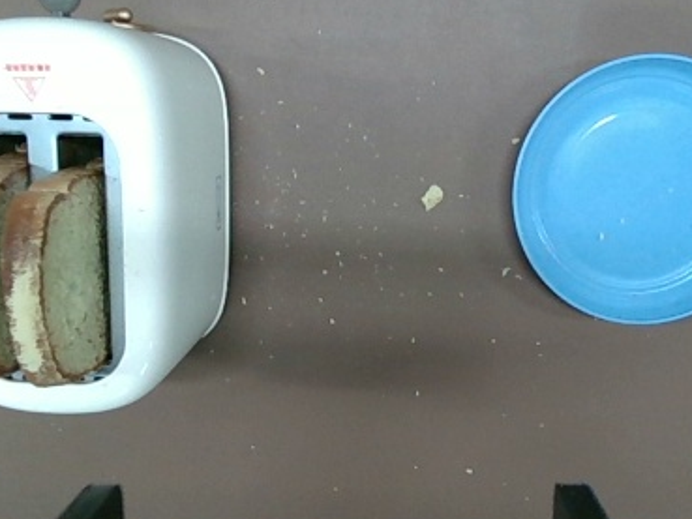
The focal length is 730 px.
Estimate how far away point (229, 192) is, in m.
0.54
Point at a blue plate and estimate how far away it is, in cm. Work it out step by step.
Position in the image: (647, 188)
Endpoints: (648, 55), (648, 323)
Apparent size = 323 - 55 = 268 px
Actual size ~ 19.9 cm
Distance = focal length * actual size / apparent size = 730 * 19.9 / 268 = 54.2 cm
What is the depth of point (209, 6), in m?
0.53
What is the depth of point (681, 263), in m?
0.55
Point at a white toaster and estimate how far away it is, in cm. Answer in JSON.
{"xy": [173, 145], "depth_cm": 40.6}
